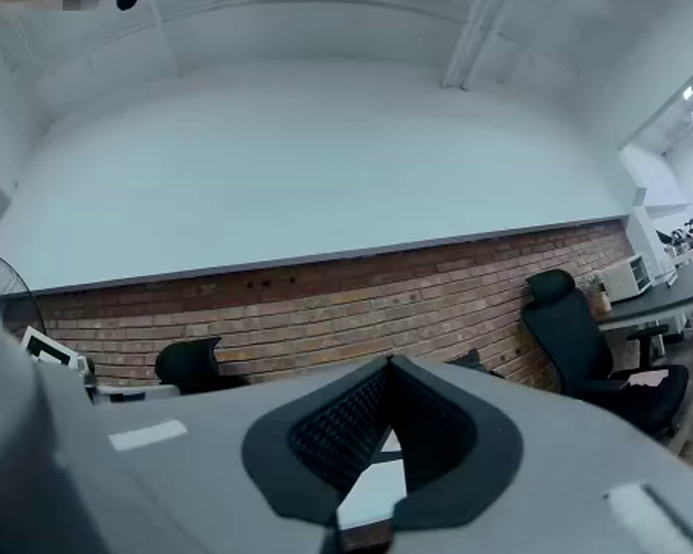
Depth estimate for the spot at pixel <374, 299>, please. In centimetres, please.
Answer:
The spot at pixel <374, 299> sits about 103.0 cm away.
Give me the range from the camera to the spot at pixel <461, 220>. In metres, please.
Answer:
Close to 0.999 m.
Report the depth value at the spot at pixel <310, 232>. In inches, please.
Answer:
Estimated at 37.6 in.
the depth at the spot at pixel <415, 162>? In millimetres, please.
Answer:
I'd say 1088 mm.
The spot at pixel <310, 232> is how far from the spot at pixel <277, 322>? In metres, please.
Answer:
Looks like 0.405 m.
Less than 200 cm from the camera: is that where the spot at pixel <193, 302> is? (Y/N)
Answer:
Y
